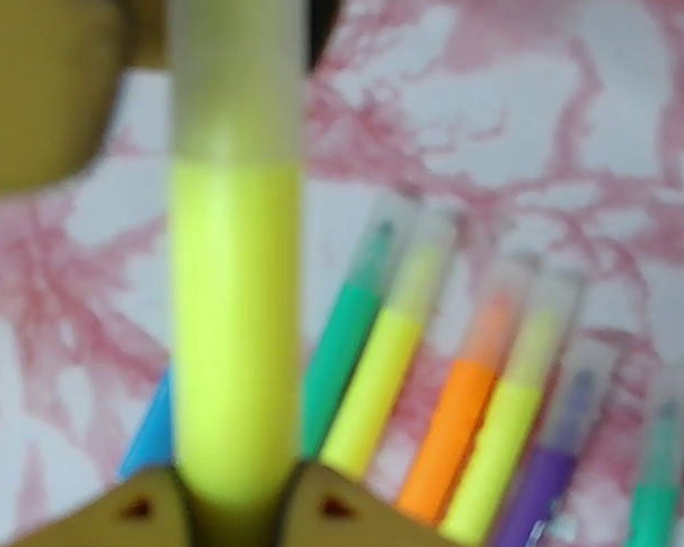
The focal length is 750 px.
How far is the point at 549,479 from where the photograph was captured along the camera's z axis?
210 millimetres

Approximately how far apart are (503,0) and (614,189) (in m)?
0.10

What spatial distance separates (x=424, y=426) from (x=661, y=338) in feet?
0.27

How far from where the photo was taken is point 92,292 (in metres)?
0.31

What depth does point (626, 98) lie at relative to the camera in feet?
0.83

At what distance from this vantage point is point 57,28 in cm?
4.6

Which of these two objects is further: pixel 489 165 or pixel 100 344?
pixel 100 344

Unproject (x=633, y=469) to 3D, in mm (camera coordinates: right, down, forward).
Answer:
(92, 64, 213)

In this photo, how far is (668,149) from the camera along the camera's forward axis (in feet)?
0.79

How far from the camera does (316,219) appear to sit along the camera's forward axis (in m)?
0.28

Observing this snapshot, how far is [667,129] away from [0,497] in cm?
30.6

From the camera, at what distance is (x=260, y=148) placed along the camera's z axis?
7.4cm

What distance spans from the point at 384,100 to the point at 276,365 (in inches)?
8.84

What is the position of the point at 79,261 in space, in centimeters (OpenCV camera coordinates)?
(-11.6, -0.3, 31.8)

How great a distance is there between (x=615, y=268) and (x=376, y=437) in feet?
0.31

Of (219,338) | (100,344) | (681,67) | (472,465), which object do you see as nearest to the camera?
(219,338)

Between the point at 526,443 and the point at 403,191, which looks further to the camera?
the point at 403,191

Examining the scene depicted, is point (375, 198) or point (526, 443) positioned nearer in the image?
point (526, 443)

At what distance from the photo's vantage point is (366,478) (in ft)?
0.80

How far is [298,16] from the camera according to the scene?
0.237ft

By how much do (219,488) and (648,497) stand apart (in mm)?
162

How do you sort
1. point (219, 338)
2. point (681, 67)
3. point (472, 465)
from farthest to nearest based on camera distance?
point (681, 67), point (472, 465), point (219, 338)

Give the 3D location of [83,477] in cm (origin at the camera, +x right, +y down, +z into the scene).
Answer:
(-10.0, 8.6, 28.0)
